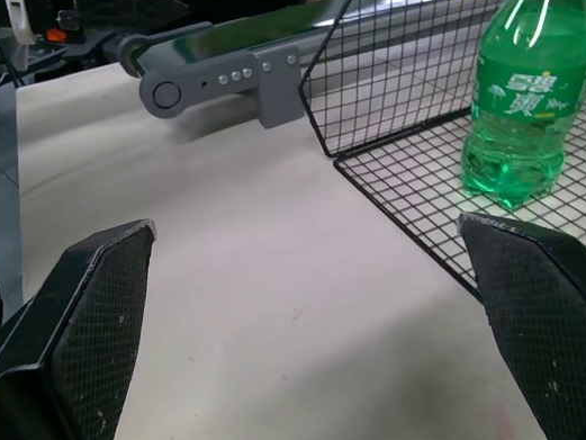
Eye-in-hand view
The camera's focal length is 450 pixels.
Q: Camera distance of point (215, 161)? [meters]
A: 0.368
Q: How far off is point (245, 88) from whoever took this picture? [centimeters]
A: 36.4
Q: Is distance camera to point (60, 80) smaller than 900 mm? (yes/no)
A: Yes.
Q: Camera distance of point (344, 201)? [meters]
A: 0.313
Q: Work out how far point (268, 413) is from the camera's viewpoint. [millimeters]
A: 202
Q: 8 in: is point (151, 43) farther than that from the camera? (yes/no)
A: Yes.
